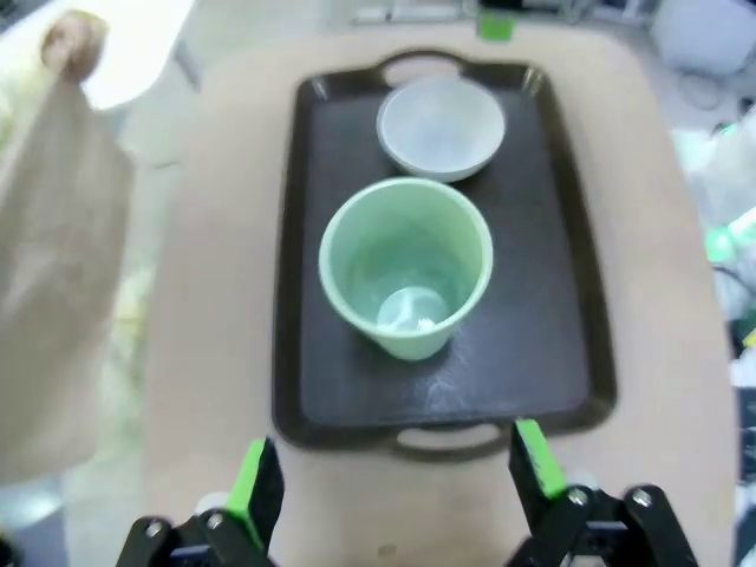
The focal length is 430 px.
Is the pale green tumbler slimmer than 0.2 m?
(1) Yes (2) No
(1) Yes

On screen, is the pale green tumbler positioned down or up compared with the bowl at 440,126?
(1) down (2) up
(1) down

